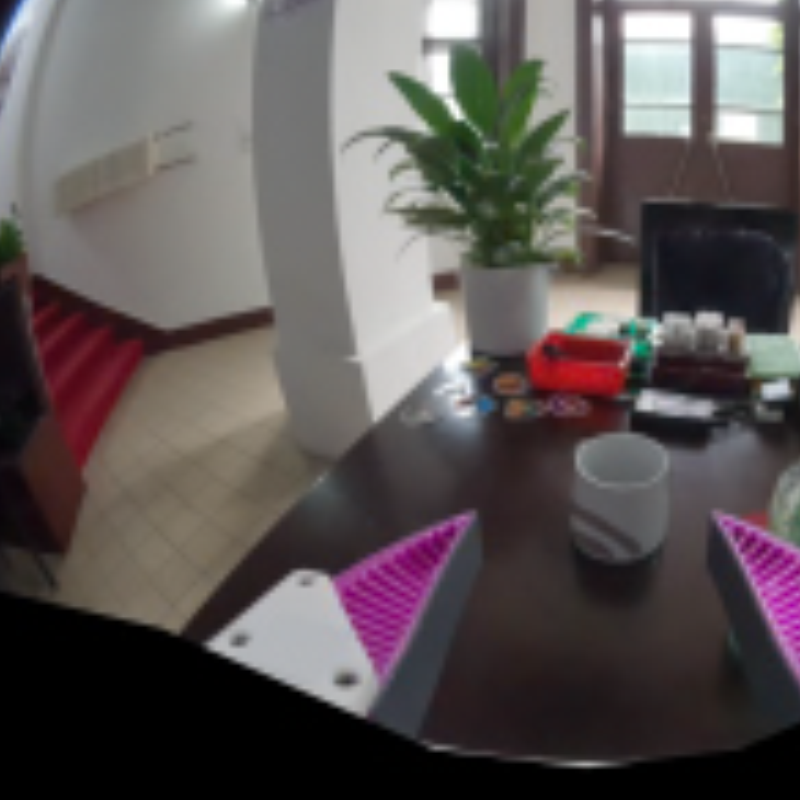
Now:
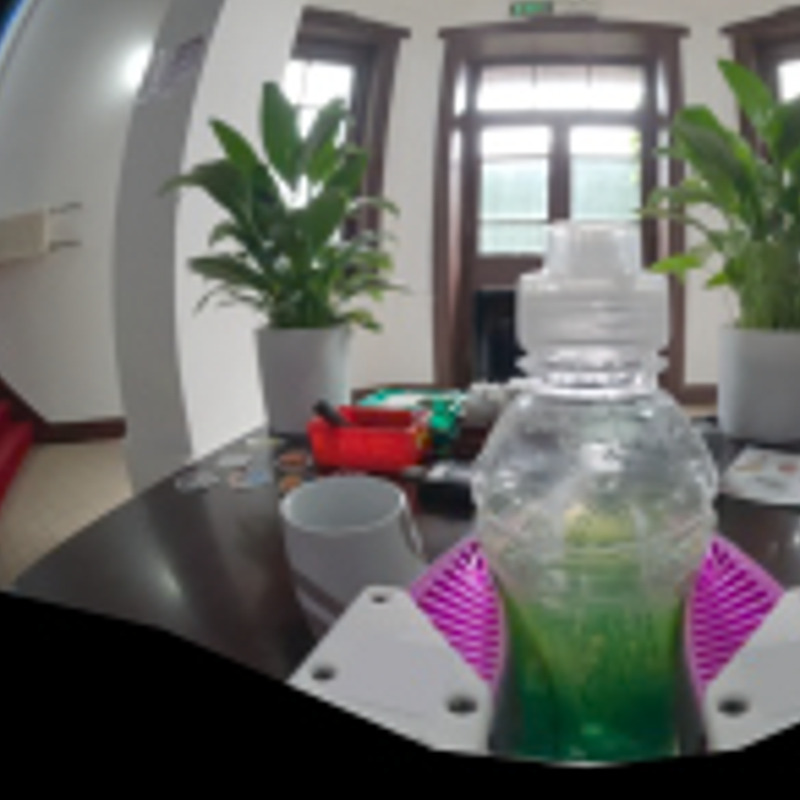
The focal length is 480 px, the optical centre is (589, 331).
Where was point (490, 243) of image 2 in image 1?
[633, 123]
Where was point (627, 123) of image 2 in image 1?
[769, 14]
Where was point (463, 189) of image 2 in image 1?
[605, 72]
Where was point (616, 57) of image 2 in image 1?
out of view
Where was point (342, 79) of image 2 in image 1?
out of view
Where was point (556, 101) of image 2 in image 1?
out of view
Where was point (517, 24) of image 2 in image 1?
out of view
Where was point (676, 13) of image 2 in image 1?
out of view
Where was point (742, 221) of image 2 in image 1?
out of view
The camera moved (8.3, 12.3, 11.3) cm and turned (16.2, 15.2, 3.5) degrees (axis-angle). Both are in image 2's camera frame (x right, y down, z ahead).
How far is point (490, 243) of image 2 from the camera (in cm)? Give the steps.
Match in image 1: (633, 123)
Lens distortion: too large to triangulate
Estimated depth ≈ 382.8 cm
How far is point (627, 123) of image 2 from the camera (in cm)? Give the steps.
Match in image 1: (769, 14)
Lens distortion: too large to triangulate
Estimated depth ≈ 365.7 cm
